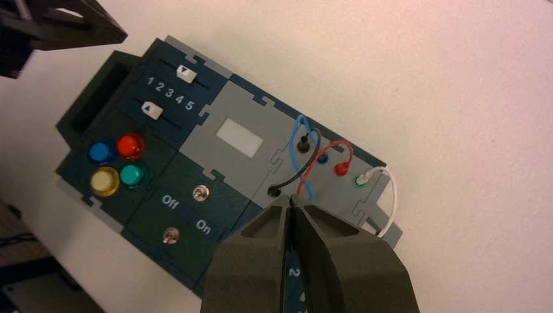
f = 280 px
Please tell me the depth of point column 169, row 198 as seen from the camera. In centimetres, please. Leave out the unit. 29.9
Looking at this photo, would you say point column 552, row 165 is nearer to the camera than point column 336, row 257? No
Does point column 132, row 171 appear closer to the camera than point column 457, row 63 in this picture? Yes
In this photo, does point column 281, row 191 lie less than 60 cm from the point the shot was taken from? Yes
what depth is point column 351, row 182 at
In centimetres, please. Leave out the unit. 28.9
